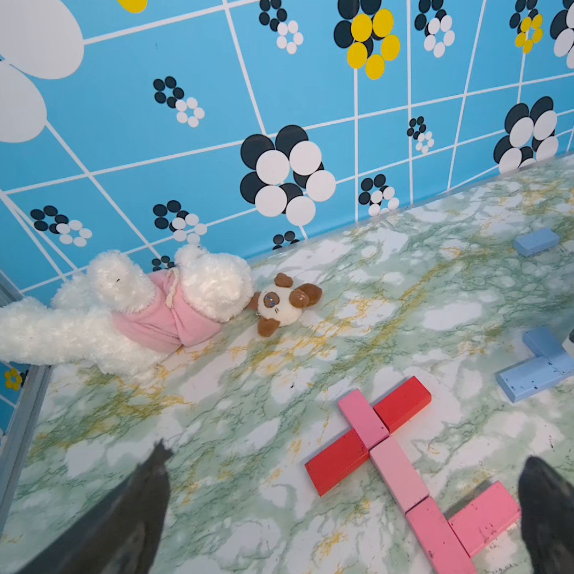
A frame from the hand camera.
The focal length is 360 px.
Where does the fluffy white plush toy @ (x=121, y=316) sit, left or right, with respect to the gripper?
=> left
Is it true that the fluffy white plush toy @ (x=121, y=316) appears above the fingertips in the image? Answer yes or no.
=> yes
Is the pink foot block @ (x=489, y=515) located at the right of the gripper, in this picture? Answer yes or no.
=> yes
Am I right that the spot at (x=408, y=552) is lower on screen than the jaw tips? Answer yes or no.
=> yes
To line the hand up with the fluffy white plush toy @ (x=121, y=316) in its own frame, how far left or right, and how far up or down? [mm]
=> left 244 mm, down 139 mm
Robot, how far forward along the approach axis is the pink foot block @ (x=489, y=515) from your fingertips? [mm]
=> 130 mm
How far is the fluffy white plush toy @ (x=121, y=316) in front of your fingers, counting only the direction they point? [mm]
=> 281 mm
